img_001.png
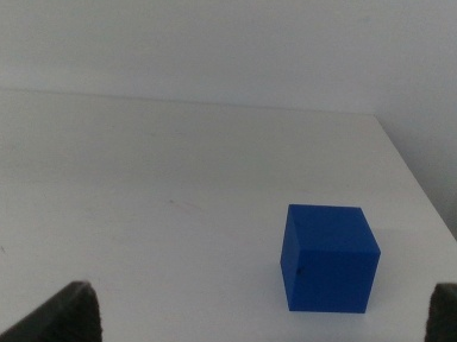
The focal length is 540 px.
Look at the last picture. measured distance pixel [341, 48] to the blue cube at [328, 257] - 353 millimetres
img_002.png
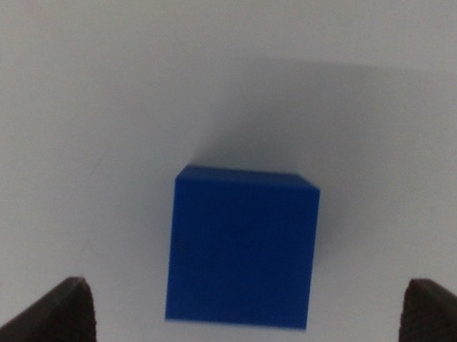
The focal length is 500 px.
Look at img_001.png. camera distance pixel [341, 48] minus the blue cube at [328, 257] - 290 millimetres
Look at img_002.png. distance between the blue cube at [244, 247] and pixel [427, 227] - 96 millimetres
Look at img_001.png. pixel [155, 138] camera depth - 552 millimetres
